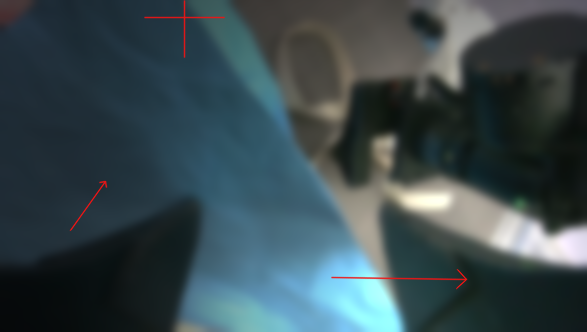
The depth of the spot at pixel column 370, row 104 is 0.247 m.
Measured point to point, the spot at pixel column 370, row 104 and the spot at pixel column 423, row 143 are 0.054 m apart.
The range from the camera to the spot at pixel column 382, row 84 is 0.244 m.
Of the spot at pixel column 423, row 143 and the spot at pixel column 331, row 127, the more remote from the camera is the spot at pixel column 331, row 127.
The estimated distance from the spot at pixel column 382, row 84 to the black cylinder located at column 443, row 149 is 0.070 m.
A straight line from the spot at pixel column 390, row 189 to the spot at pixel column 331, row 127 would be 0.120 m long.
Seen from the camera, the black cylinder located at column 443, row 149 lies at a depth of 0.227 m.
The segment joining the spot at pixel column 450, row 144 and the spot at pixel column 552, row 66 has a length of 0.095 m.
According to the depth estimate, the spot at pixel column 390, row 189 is 0.406 m from the camera.
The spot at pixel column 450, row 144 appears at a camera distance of 0.222 m.
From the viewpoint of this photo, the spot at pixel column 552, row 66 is 0.131 m away.
